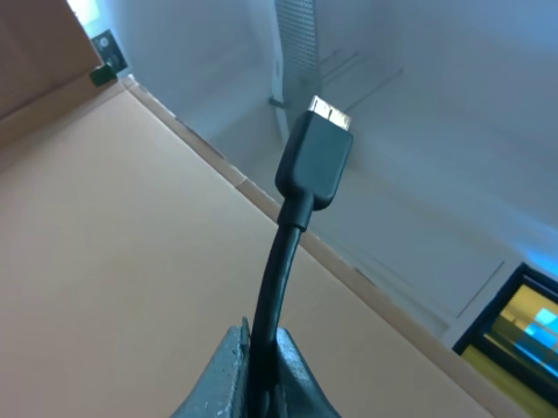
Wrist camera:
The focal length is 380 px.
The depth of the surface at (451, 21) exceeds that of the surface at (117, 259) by 1.15 m.
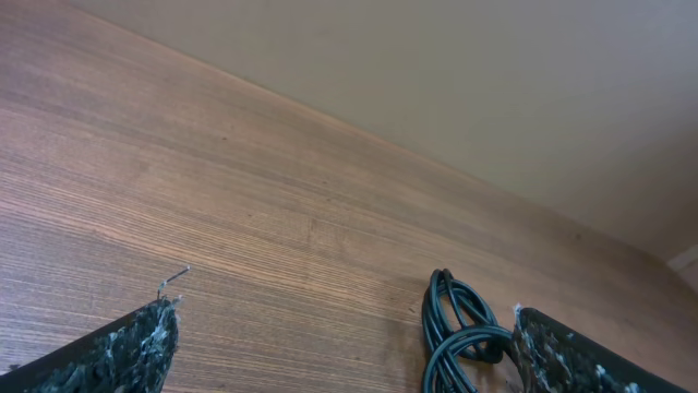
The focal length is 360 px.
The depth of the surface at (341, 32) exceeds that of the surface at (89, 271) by 0.31 m.
